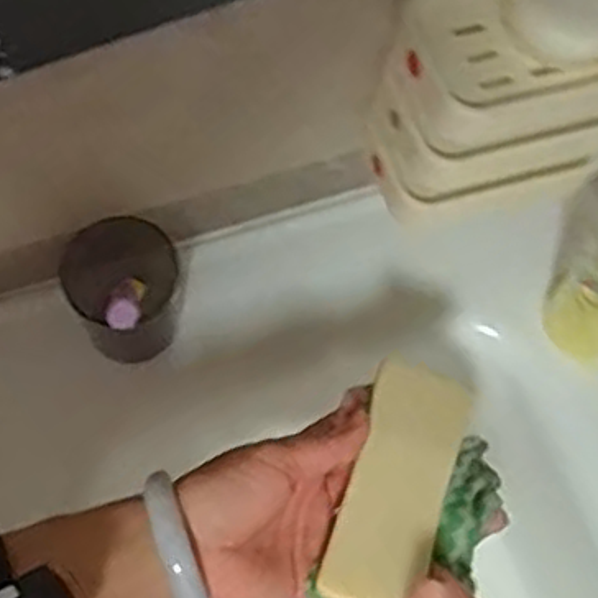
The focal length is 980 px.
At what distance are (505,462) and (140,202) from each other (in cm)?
30.7

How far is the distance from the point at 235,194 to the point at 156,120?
0.12m

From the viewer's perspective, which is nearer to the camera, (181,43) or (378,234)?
(181,43)

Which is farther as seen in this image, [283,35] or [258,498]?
[283,35]

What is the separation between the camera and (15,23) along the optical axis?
0.33 m

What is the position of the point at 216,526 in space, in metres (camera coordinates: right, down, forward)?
(-0.038, 0.104, 0.455)

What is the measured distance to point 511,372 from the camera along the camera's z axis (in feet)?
2.27

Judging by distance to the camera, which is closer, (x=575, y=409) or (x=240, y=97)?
(x=240, y=97)

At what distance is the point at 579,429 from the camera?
0.68m

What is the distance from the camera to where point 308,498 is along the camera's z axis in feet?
1.64

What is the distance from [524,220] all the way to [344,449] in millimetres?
286

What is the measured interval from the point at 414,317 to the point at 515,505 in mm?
144

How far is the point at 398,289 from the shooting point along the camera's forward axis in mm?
705

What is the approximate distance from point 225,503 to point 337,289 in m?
0.28

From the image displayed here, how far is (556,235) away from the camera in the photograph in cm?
69.1

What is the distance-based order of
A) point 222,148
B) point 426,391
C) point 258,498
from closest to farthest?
point 258,498
point 426,391
point 222,148

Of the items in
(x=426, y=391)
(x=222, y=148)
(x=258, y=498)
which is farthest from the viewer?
(x=222, y=148)

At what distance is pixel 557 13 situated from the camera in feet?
1.72

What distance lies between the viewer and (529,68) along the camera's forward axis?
1.725 feet

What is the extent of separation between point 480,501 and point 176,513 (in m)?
0.16

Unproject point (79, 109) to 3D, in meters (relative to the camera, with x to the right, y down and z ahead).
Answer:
(-0.118, -0.102, 0.517)

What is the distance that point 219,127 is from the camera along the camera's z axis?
58.2 cm

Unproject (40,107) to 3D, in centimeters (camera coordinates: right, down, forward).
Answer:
(-13.5, -10.0, 50.3)
